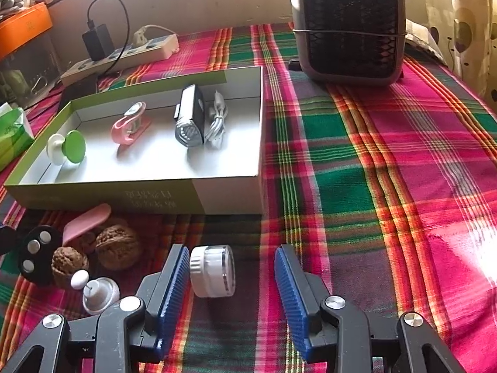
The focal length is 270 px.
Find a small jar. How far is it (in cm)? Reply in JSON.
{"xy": [212, 271], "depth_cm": 12.2}
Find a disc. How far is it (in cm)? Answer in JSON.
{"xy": [37, 253], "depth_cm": 15.1}
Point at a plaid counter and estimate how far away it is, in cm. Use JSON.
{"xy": [384, 162], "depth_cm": 17.7}
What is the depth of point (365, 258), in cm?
13.5
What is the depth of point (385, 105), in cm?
22.7
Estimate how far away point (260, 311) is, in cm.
12.8
